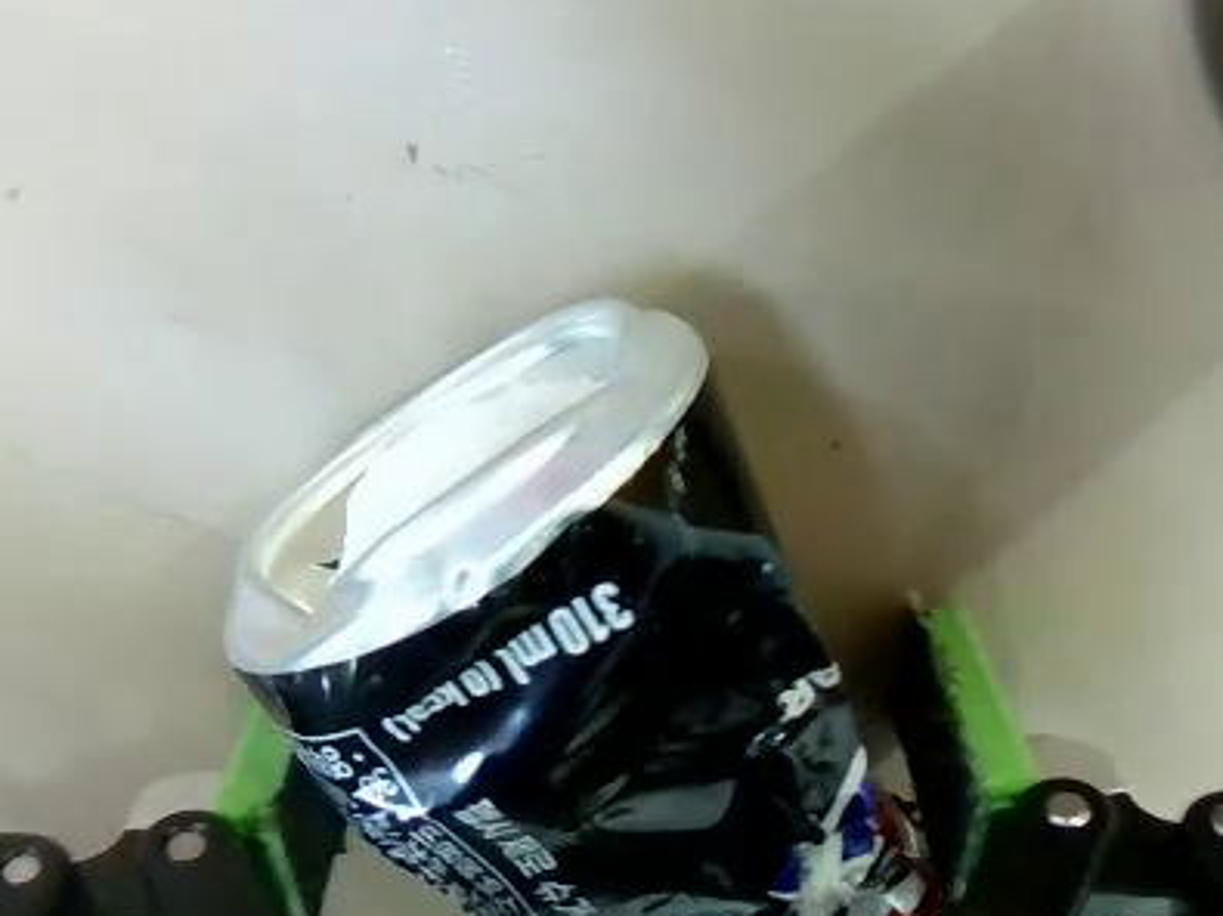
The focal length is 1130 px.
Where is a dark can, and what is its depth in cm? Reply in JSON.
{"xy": [521, 632], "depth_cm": 9.4}
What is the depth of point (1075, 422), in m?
0.139
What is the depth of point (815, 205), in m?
0.130
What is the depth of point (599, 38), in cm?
12.3
